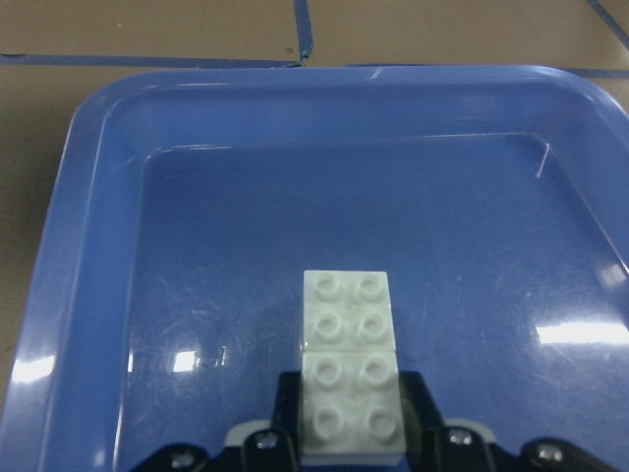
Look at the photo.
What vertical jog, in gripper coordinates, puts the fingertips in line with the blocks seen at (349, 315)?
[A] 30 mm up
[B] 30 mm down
[A]
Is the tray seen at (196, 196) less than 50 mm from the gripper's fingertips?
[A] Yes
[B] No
[B]
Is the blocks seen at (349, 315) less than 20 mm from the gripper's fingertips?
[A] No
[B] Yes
[A]
